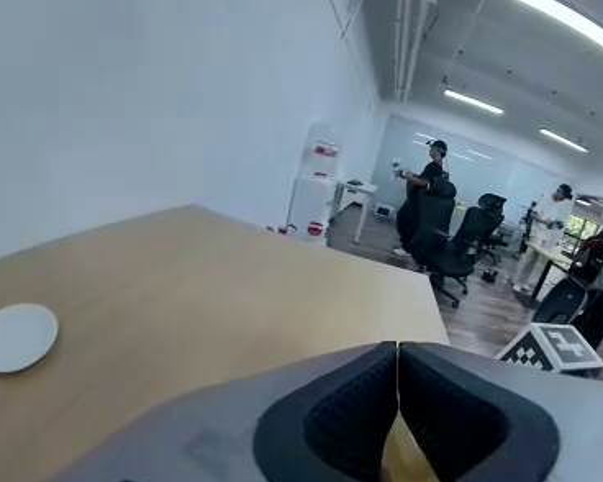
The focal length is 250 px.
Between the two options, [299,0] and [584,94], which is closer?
[299,0]

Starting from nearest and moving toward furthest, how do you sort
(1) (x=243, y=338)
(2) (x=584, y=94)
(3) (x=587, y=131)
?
(1) (x=243, y=338)
(2) (x=584, y=94)
(3) (x=587, y=131)

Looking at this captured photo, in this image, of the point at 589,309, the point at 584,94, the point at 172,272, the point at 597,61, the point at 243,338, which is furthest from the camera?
the point at 584,94

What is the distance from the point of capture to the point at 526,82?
8.671ft

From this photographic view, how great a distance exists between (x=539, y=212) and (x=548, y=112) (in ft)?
8.218

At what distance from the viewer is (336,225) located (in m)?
3.694

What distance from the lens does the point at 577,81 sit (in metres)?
1.718

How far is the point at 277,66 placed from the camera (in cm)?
118.1

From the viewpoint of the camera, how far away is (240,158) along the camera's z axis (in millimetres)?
1256

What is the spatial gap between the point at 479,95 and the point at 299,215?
13.608 feet

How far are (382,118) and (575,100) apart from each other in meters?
3.776

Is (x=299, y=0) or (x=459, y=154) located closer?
(x=299, y=0)

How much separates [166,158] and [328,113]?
1730 mm

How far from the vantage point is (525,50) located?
196.1 cm

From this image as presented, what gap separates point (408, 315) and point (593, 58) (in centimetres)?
421.3

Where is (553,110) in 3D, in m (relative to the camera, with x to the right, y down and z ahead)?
(4.474, -2.495, 2.616)

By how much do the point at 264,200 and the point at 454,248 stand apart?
1829mm

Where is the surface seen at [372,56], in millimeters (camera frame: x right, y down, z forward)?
(786, -2481, 2720)

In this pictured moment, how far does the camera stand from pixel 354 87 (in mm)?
2563

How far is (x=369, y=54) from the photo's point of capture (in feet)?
8.316

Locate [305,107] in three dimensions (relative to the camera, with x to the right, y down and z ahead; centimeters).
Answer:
(-1.5, -96.0, 168.9)

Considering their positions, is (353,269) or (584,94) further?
(584,94)

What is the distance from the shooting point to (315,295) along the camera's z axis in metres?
0.613
